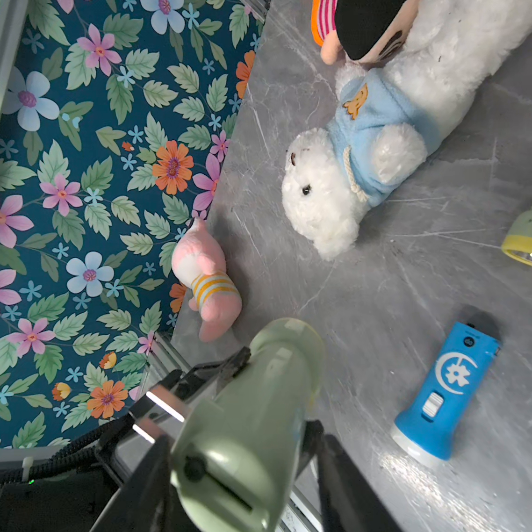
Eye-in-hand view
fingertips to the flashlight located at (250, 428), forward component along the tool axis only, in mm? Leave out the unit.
5
